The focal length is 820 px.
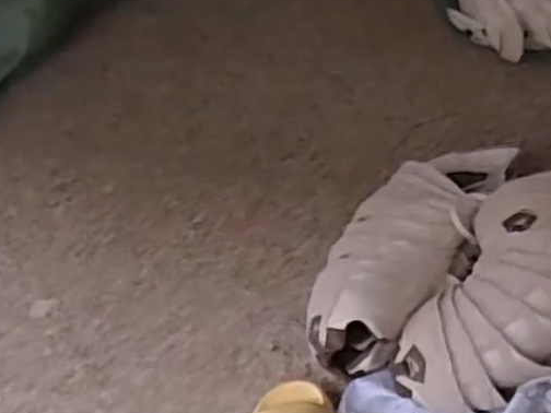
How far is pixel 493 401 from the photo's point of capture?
3.010 feet

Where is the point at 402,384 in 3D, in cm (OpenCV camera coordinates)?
(14.8, 20.6, 95.1)

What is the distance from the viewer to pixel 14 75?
5.431 feet

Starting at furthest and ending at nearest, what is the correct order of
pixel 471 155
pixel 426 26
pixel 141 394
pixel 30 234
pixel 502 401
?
pixel 426 26
pixel 30 234
pixel 471 155
pixel 141 394
pixel 502 401

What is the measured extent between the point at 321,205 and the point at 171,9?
29.10 inches

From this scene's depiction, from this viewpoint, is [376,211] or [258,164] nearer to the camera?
[376,211]

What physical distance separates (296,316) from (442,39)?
26.78 inches

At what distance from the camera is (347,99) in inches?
56.71

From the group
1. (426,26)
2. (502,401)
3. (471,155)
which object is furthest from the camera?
(426,26)

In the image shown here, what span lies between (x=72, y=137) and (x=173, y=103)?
191mm

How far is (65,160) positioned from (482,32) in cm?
77.4

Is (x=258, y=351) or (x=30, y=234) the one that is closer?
(x=258, y=351)

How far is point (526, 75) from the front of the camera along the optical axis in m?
1.405

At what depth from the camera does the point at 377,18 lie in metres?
1.607

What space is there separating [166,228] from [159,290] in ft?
0.420

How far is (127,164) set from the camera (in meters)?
1.420

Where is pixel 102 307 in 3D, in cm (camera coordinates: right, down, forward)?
(-24.5, 14.3, 117.8)

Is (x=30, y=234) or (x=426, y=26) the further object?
(x=426, y=26)

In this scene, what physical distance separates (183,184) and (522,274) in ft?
2.021

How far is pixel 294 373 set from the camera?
3.485 feet

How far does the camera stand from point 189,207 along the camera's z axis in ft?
4.318

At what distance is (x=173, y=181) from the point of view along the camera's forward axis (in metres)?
1.365

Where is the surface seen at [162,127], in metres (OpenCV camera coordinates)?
(-0.204, -0.143, 1.476)
